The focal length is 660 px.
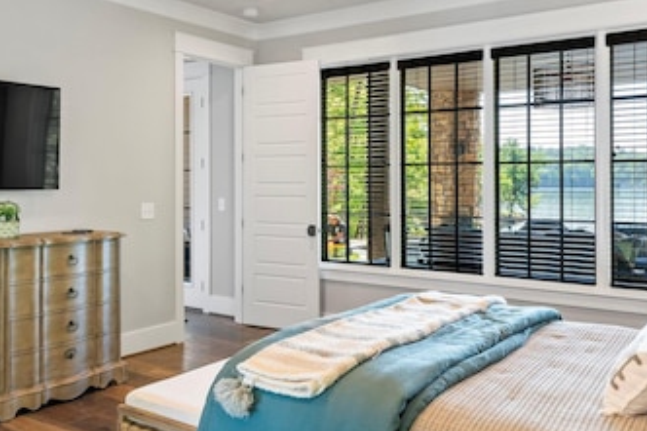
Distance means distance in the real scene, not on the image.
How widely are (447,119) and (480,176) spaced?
0.50 meters

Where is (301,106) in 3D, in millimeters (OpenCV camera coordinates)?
(-189, -901, 5334)

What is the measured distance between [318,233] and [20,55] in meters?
2.57

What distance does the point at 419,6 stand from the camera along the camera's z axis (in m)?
4.87

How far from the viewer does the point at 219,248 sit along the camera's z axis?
6246 mm

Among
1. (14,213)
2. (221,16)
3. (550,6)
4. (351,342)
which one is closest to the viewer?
(351,342)

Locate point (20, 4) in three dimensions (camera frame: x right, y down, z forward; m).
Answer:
(-1.91, -1.32, 3.95)

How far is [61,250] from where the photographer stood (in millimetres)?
3814

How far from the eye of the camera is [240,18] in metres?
5.50

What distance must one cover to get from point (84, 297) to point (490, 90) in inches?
120

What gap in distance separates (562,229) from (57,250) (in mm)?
3199

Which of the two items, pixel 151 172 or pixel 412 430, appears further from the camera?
pixel 151 172

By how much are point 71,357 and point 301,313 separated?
2.03 metres

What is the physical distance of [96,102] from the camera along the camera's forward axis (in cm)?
447

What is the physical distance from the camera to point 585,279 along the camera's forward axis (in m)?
4.38

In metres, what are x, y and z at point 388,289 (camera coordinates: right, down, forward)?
(0.49, 0.56, 5.16)

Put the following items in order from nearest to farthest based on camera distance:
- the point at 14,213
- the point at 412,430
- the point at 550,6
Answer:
the point at 412,430
the point at 14,213
the point at 550,6

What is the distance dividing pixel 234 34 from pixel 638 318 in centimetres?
373

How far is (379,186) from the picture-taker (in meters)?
5.25

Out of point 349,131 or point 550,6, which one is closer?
point 550,6

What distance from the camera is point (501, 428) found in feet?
5.93

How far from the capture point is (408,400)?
1902 millimetres
